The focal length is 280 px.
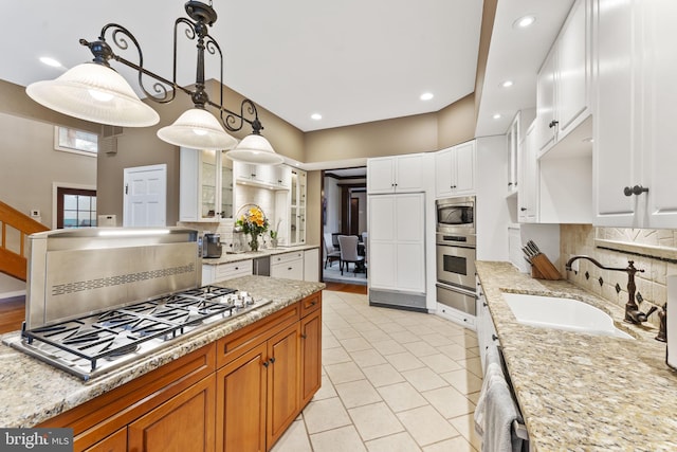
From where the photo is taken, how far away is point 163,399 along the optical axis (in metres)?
0.96

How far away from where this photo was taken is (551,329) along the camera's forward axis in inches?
49.1

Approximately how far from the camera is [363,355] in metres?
2.87

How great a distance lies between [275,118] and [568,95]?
3.76 m

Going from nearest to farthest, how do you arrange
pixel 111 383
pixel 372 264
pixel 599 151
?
1. pixel 111 383
2. pixel 599 151
3. pixel 372 264

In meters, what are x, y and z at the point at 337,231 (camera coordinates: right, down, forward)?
(-0.02, 0.19, 9.72)

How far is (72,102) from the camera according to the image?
120 cm

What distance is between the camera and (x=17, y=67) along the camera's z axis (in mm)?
3062

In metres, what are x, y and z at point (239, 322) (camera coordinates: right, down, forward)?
(-0.46, 0.44, 1.27)

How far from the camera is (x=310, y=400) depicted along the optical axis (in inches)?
83.2

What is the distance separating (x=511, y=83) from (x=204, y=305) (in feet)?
8.77

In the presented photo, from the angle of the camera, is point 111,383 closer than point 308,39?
Yes

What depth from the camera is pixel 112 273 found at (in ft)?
4.29

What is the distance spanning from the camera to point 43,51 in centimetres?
280

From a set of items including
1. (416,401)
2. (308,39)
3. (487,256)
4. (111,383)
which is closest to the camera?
(111,383)

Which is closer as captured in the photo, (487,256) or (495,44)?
(495,44)

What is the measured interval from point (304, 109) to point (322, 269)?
3.02 meters

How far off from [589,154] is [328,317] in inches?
131

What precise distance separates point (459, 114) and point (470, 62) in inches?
33.7

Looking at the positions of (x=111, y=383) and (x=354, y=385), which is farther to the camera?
(x=354, y=385)

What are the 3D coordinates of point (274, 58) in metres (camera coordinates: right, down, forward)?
(-0.66, -1.73, 2.85)

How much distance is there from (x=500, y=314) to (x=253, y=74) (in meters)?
3.33

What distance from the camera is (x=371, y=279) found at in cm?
443
